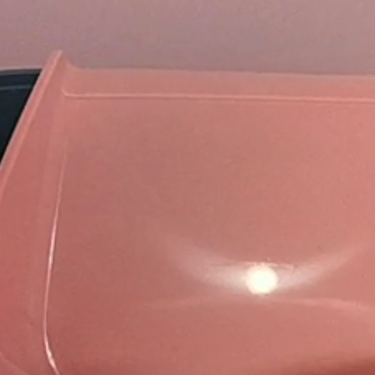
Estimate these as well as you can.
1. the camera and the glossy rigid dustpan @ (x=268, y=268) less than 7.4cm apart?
no
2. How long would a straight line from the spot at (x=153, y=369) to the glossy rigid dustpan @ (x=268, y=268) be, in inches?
1.6in
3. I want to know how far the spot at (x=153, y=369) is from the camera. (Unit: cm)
13.9cm
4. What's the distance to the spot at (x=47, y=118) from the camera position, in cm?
17.3cm
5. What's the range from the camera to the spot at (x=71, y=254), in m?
0.157m
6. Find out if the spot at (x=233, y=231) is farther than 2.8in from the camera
yes
